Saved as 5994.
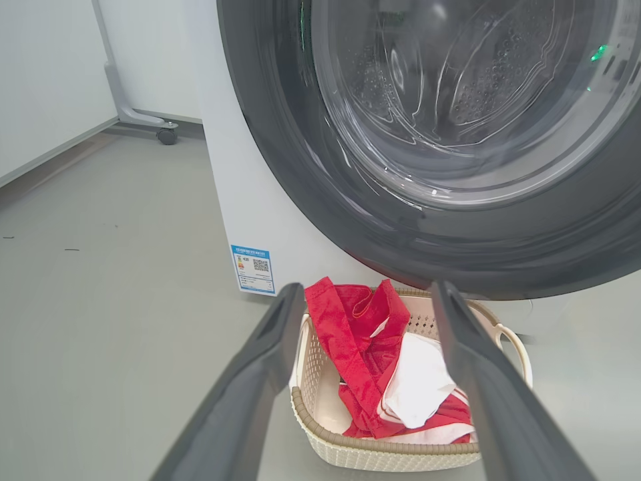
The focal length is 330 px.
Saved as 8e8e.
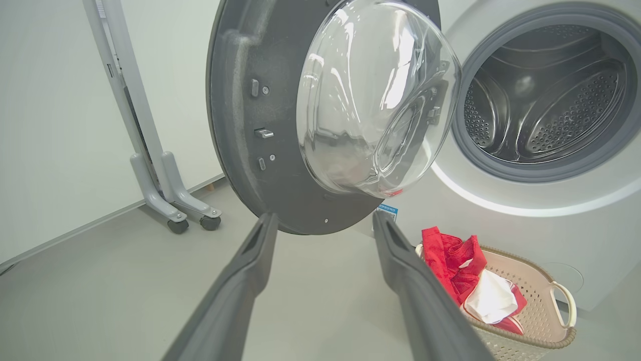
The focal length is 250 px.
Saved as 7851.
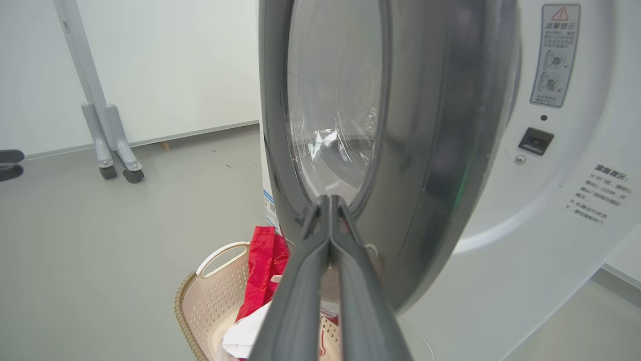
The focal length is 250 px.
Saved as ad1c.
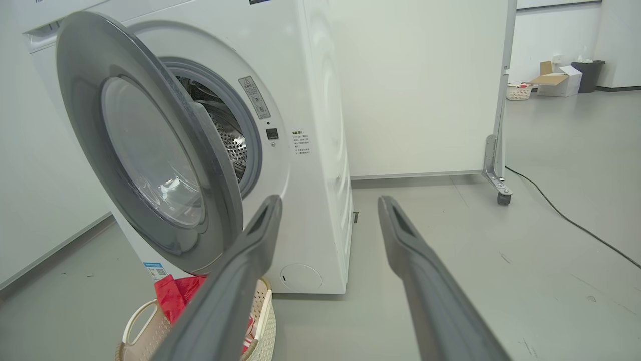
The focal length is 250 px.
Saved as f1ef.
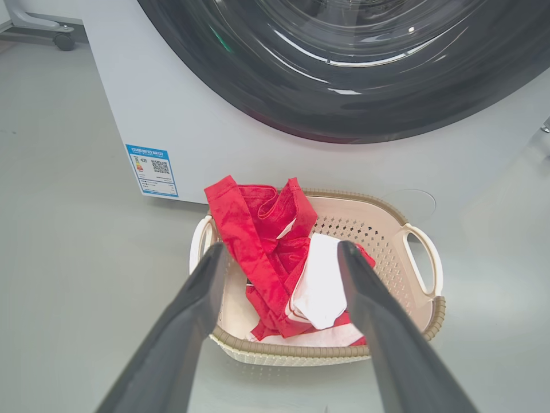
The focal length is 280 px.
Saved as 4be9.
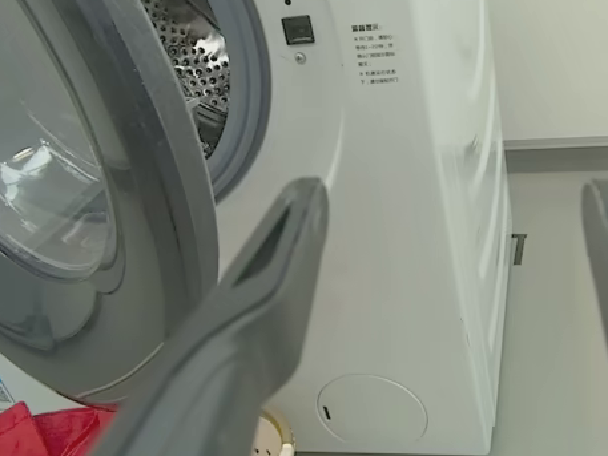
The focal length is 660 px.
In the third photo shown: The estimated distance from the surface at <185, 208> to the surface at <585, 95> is 101.6 cm.
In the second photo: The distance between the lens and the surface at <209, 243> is 68.7 cm.
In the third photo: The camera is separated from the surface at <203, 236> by 77.9 cm.
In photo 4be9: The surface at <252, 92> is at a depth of 55.2 cm.
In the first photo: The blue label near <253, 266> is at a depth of 55.4 cm.
